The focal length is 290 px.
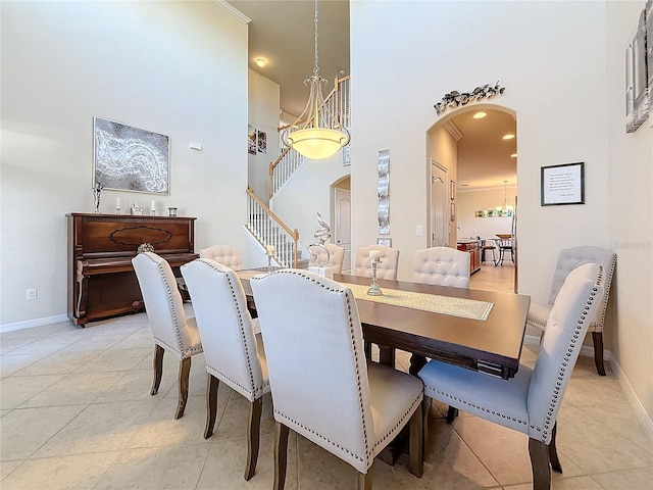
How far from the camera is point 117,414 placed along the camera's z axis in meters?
1.80

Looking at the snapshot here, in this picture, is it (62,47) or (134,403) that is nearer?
(134,403)

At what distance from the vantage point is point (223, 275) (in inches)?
50.8

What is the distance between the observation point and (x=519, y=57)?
294cm

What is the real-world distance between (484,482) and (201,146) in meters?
5.44

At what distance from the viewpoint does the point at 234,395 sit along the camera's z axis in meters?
2.04

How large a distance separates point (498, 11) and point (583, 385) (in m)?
3.57

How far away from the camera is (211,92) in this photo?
5.23 m

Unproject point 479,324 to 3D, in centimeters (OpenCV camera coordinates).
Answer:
(67, 35, 129)

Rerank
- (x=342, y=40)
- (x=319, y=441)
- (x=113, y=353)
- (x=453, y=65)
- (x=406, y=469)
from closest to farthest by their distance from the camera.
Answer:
(x=319, y=441), (x=406, y=469), (x=113, y=353), (x=453, y=65), (x=342, y=40)

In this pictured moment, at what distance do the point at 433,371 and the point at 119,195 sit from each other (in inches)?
178

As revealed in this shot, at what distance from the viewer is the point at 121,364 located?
2.48 meters

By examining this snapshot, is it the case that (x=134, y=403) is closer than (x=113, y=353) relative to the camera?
Yes

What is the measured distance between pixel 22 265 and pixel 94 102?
2.20 m

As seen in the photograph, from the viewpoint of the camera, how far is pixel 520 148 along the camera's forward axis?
294 centimetres

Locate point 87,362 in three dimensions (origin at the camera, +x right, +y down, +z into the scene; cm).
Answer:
(-205, 101, 252)

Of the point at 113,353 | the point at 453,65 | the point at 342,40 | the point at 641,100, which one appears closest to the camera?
the point at 641,100

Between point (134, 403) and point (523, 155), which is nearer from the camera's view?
point (134, 403)

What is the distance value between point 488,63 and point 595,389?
123 inches

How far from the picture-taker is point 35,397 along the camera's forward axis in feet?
6.51

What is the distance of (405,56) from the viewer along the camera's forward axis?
3.71 meters

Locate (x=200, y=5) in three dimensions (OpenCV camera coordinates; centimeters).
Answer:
(-216, -411, 504)

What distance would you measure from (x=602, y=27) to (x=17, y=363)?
19.0ft
